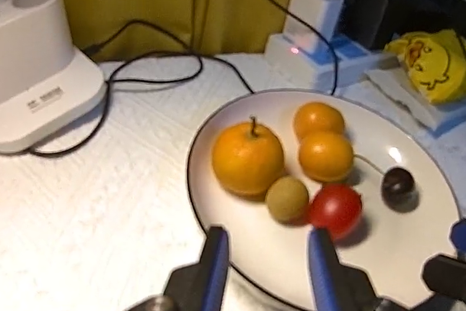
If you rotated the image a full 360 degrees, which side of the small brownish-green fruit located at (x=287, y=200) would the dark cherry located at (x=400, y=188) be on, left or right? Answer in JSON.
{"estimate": "right"}
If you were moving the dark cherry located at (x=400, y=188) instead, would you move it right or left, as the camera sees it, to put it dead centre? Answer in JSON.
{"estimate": "left"}
